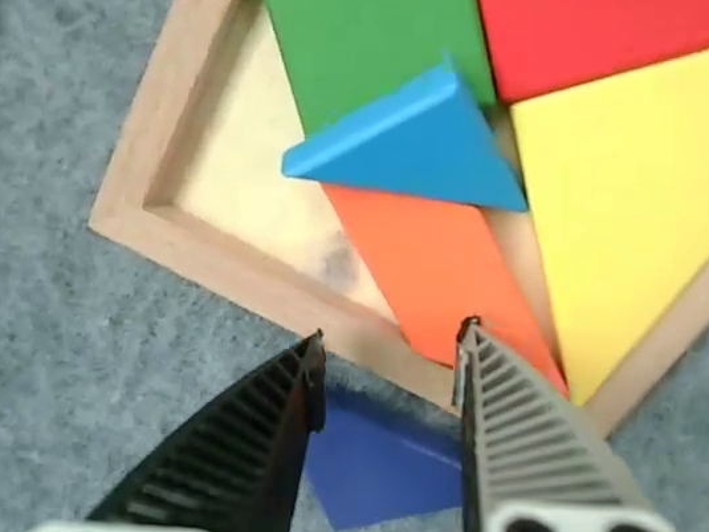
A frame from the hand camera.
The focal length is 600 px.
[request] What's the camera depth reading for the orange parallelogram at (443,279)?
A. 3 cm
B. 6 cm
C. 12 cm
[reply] C. 12 cm
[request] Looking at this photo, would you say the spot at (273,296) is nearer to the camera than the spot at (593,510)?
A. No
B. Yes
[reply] A. No
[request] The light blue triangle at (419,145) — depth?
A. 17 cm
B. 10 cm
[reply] B. 10 cm
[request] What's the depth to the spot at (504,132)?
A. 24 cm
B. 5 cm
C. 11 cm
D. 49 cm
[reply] C. 11 cm
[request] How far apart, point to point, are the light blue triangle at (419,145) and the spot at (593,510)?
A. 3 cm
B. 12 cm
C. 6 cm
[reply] C. 6 cm
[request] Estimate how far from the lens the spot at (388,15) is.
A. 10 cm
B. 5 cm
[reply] A. 10 cm
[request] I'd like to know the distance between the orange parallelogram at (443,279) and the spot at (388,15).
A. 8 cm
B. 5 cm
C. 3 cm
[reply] B. 5 cm
